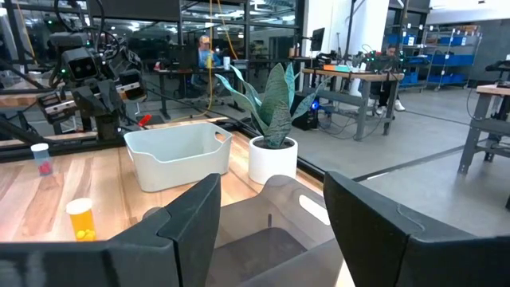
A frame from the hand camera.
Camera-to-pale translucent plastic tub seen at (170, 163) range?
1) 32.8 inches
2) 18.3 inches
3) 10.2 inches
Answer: 2) 18.3 inches
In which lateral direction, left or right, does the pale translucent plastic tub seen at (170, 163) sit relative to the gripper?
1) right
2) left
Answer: 2) left
